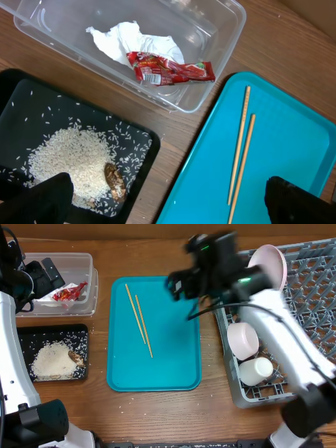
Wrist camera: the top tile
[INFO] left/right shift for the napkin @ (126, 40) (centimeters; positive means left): 6.9
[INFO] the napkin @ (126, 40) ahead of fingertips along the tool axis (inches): 10.4
